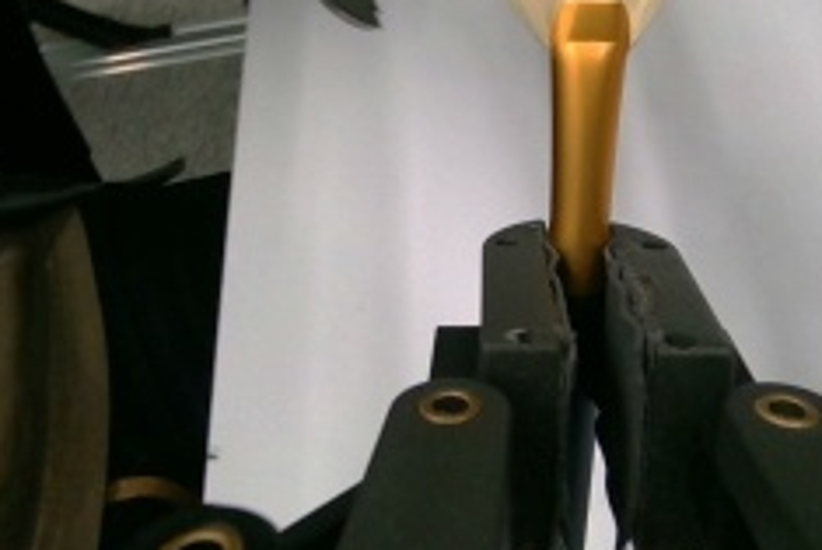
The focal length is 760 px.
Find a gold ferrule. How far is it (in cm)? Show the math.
Location: (592, 26)
Opposite edges: (589, 1), (589, 292)
Apparent size = 292 - 1 = 291 px
Real size ≈ 3.6 cm
Depth = focal length · real size / apparent size = 760 · 3.6 / 291 = 9.4 cm
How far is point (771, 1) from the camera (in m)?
0.276
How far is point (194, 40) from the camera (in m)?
1.141
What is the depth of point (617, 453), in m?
0.084
